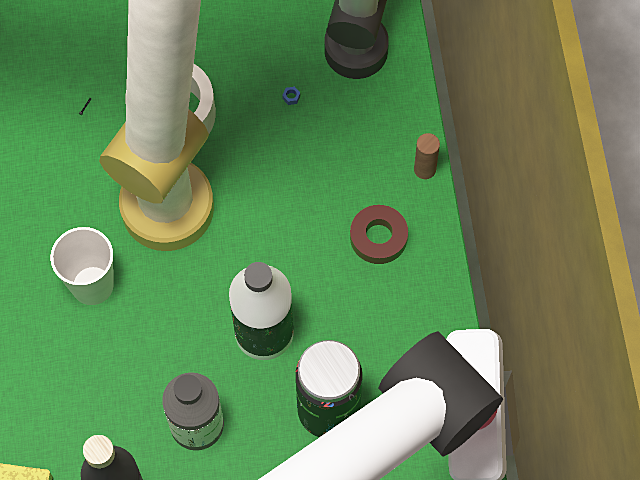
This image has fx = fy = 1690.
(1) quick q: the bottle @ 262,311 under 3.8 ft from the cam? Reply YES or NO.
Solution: NO.
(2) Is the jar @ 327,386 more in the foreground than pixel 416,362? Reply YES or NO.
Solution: NO.
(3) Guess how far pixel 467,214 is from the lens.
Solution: 8.9 ft.
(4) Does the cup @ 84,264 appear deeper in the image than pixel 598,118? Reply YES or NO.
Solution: NO.
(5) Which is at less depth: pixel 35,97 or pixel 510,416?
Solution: Pixel 510,416.
